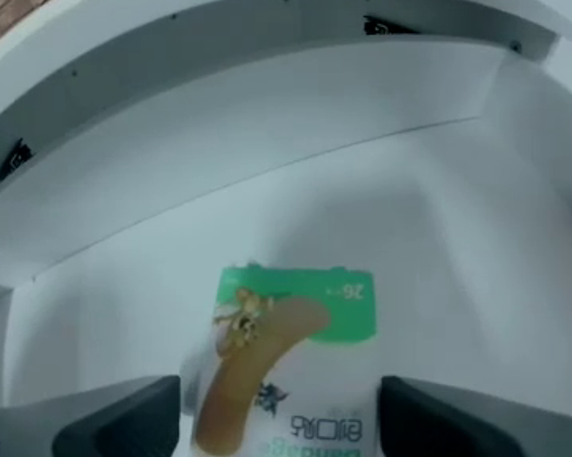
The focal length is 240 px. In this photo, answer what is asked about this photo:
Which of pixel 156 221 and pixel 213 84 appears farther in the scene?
pixel 156 221

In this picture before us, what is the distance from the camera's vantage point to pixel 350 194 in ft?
0.520

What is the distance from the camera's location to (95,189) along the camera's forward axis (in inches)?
4.92

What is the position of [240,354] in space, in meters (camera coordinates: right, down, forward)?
(-0.018, 0.049, 0.084)

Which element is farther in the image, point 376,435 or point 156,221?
point 156,221

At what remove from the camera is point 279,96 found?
13.2cm

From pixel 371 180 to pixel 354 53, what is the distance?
81 mm

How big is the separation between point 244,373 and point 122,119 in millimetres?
134

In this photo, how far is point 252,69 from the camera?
0.114 metres

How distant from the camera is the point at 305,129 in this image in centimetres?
15.7

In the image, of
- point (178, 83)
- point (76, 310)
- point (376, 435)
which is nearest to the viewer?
point (376, 435)

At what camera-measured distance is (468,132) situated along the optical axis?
7.71 inches

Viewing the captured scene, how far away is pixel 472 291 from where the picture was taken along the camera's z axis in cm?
11.5

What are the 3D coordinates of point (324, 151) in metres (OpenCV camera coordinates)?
(0.029, -0.059, 0.180)

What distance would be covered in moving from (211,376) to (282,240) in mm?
86

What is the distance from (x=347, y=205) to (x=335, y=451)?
13.2cm

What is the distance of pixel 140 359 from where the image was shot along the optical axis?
0.107 m

